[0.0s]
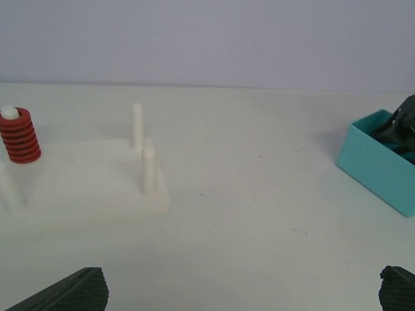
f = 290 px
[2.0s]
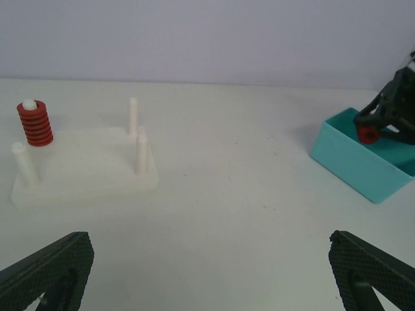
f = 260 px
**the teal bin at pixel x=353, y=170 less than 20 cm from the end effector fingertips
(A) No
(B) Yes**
(A) No

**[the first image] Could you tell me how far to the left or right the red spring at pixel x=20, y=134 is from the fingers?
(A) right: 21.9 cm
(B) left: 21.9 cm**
(B) left: 21.9 cm

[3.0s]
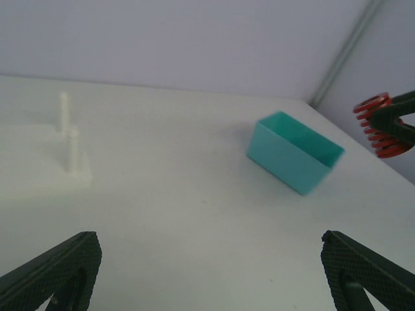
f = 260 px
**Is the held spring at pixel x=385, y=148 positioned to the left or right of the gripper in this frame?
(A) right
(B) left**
(A) right

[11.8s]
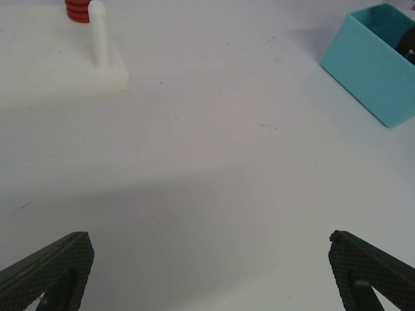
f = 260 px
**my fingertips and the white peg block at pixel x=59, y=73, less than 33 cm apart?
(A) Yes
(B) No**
(A) Yes

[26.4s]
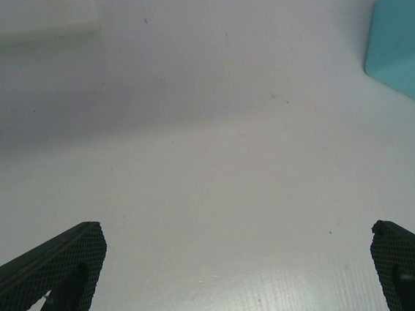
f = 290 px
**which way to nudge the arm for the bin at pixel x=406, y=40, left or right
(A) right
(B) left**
(A) right

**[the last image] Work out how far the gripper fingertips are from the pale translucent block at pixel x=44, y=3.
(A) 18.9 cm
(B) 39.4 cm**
(A) 18.9 cm

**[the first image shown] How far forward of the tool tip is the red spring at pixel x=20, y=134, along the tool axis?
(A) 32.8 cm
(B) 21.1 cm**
(B) 21.1 cm

